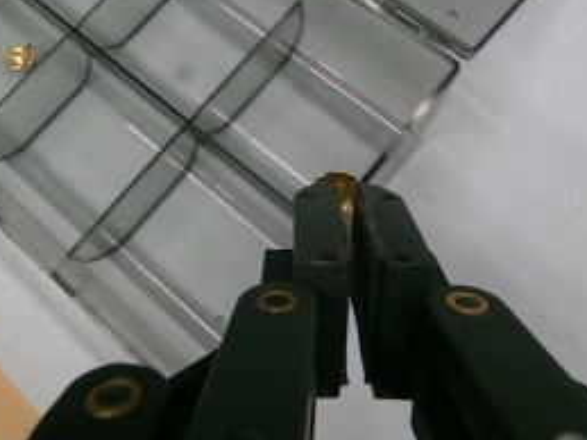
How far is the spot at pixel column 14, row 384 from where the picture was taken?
7.0 inches
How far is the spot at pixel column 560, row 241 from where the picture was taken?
6.8 inches
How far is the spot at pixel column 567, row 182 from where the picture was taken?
7.0 inches
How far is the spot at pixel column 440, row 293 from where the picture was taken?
2.8 inches
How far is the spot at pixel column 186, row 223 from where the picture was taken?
7.2 inches
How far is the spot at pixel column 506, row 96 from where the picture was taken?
7.3 inches
